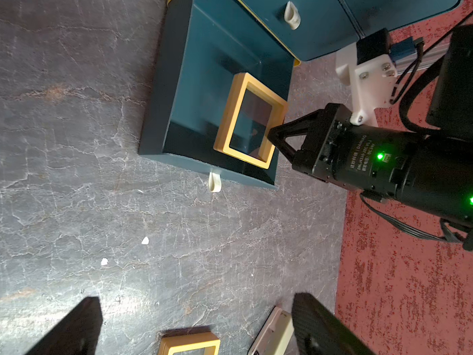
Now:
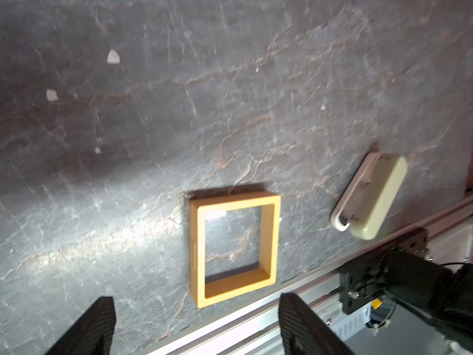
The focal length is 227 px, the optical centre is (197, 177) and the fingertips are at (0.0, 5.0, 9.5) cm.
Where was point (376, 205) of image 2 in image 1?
[276, 351]
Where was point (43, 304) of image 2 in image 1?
out of view
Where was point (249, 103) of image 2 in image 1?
[211, 270]
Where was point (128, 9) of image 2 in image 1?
[161, 215]
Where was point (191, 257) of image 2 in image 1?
out of view
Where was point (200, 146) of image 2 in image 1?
[178, 298]
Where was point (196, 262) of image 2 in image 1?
out of view
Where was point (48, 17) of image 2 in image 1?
[119, 218]
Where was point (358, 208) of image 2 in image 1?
[265, 351]
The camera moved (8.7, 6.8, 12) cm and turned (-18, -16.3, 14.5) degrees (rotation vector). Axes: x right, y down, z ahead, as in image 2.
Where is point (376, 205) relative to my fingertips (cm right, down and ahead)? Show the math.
In image 1: (276, 351)
Lens distortion: small, but non-square pixels can throw off triangulation
Depth: about 25.3 cm
Right of the camera: about 20.1 cm
Down from the camera: about 2.9 cm
Offset = (right, down, depth) - fingertips = (20.1, 2.9, 25.3) - (0.0, 5.0, 9.5) = (20.1, -2.1, 15.8) cm
Between the fingers? no
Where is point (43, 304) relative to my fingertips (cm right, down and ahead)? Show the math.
In image 1: out of view, so can't triangulate
Depth: about 17.0 cm
Right of the camera: about -11.6 cm
Down from the camera: about 8.9 cm
Offset = (right, down, depth) - fingertips = (-11.6, 8.9, 17.0) - (0.0, 5.0, 9.5) = (-11.6, 3.9, 7.5) cm
Between the fingers? no
